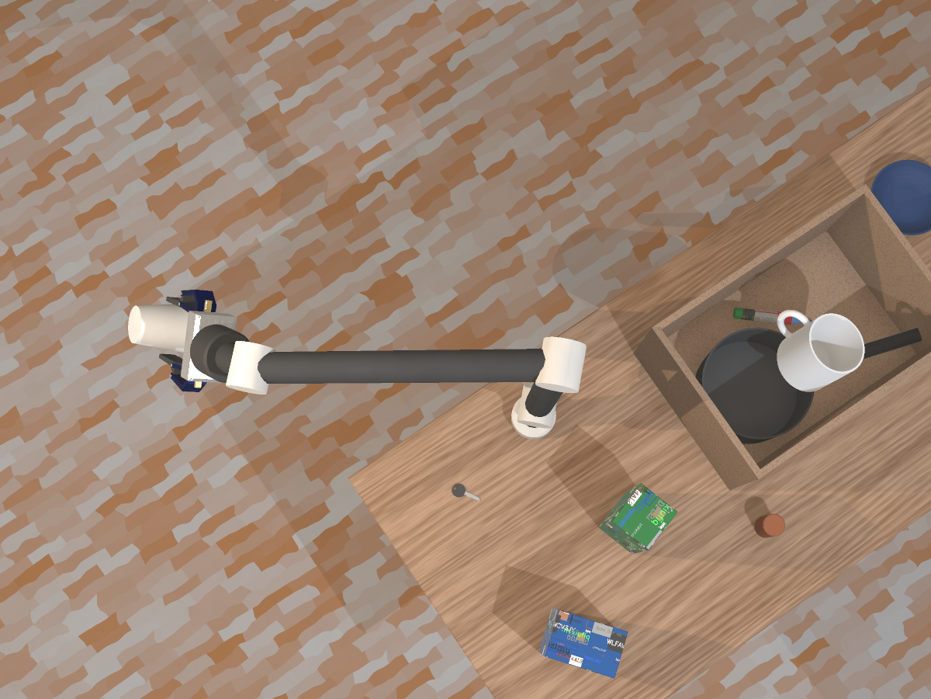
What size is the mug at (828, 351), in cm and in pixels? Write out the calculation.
True size ≈ 12.2 cm
Opposite edges: (777, 350), (863, 352)
Apparent size = sqrt((863 - 777)^2 + (352 - 350)^2) = 86 px
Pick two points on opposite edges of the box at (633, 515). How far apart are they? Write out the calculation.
True size ≈ 7.4 cm
Opposite edges: (617, 503), (659, 536)
Apparent size = sqrt((659 - 617)^2 + (536 - 503)^2) = 53 px
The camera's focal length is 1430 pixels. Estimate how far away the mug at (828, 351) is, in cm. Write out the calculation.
Depth = focal length * true size / apparent size = 1430 * 12.2 / 86 = 202.9 cm
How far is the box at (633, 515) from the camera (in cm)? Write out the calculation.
Depth = focal length * true size / apparent size = 1430 * 7.4 / 53 = 199.7 cm
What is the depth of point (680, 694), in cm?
302.8
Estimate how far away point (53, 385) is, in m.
3.133
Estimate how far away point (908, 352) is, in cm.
225.0
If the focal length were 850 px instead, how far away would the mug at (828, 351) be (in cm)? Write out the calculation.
Depth = focal length * true size / apparent size = 850 * 12.2 / 86 = 120.6 cm
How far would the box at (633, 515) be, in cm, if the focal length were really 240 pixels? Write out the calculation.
Depth = focal length * true size / apparent size = 240 * 7.4 / 53 = 33.5 cm
